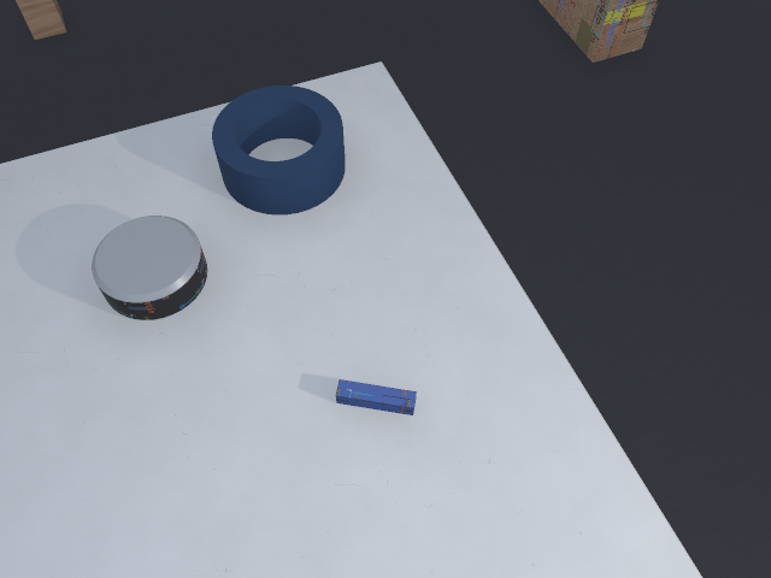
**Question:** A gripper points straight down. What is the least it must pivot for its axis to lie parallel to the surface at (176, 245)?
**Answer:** 90°

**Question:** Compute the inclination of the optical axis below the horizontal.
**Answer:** 56°

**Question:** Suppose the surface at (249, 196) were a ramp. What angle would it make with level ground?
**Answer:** 90°

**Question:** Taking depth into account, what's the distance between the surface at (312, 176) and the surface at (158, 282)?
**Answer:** 15.4 cm

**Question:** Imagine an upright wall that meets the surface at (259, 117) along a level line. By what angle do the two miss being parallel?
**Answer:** 0°

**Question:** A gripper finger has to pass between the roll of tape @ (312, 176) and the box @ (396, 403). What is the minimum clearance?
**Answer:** 17.5 cm

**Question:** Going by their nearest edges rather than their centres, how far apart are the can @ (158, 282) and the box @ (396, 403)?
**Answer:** 14.2 cm

